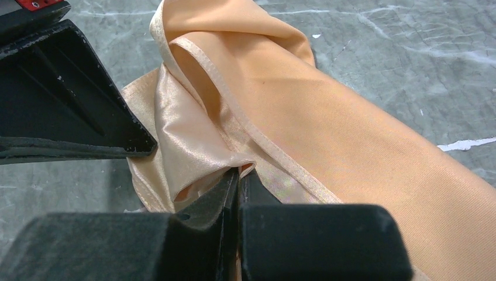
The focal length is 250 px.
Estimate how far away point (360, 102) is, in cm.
15.7
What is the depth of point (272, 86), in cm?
17.2
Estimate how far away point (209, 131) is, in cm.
14.8
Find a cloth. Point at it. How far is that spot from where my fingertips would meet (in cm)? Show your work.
Where the fingertips would meet: at (242, 171), depth ≈ 14.9 cm
Cloth: at (238, 106), depth ≈ 16.6 cm
Forward = object depth - fingertip depth = 16.6 - 14.9 = 1.7 cm
Right of the fingertips ≈ -0.4 cm
Down from the fingertips ≈ -4.0 cm
Distance = sqrt(forward^2 + right^2 + down^2) = sqrt(1.7^2 + (-0.4)^2 + (-4.0)^2) = 4.4 cm
